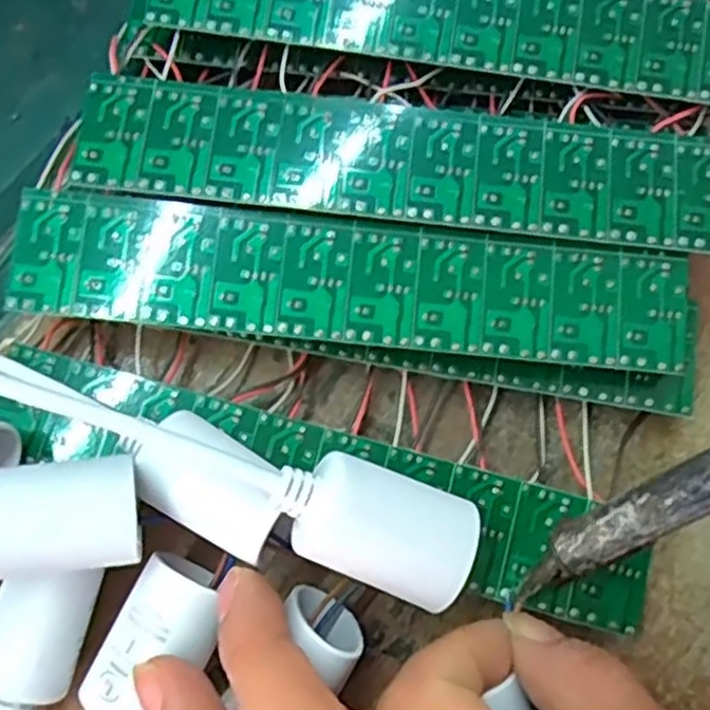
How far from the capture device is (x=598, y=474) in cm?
24.2

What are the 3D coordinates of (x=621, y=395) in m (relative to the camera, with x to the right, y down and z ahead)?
(0.083, 0.013, 0.233)

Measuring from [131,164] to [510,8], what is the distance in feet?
0.44

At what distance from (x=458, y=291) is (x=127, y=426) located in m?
0.10

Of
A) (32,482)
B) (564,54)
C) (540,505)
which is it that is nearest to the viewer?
(32,482)

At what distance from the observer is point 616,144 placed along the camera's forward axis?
0.23 metres

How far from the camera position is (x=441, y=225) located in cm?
22.7

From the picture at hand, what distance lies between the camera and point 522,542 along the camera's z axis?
222 mm

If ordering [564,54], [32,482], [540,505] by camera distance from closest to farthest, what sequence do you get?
[32,482] < [540,505] < [564,54]

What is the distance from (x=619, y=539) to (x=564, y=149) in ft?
0.39

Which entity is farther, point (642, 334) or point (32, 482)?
point (642, 334)

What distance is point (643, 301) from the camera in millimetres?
227

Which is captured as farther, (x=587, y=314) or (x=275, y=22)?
(x=275, y=22)

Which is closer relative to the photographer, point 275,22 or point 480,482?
point 480,482

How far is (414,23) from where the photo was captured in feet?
0.82

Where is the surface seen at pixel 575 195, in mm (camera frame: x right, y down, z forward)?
(67, -48, 229)

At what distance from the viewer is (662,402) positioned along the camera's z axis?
0.23 metres

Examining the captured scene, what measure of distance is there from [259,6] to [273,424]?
0.14m

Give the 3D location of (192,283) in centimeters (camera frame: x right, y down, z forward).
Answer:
(-4.9, -2.2, 22.8)

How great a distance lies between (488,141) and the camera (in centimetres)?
23.3

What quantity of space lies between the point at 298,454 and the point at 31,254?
101 mm

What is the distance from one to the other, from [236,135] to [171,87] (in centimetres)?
2.7

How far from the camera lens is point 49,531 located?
0.19 m
